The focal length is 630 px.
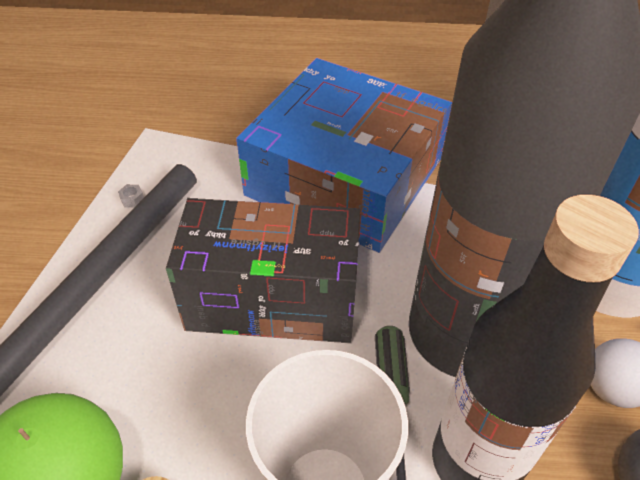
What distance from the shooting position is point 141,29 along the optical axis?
0.75 metres

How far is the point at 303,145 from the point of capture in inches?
20.08

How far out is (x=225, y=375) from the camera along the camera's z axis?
45.1 cm

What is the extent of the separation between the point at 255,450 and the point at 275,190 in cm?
27.2

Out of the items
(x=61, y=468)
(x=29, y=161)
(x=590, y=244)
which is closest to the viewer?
(x=590, y=244)

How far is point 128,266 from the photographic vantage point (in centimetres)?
51.6

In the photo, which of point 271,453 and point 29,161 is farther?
point 29,161

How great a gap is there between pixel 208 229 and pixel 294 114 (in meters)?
0.15

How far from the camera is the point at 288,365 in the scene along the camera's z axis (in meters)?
0.34

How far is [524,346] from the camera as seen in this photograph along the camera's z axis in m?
0.28

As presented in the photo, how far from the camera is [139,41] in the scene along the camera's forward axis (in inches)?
28.91

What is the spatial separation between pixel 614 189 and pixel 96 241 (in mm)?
405

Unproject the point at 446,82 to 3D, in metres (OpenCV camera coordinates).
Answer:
(0.138, -0.172, 0.685)

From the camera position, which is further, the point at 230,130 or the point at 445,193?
the point at 230,130

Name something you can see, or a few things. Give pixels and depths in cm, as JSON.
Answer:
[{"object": "box", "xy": [266, 269], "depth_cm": 41.4}]

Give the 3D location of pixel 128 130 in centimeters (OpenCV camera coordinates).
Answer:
(-19.2, -11.0, 63.0)

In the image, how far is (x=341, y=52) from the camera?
72.1cm

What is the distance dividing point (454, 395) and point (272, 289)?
5.58 inches
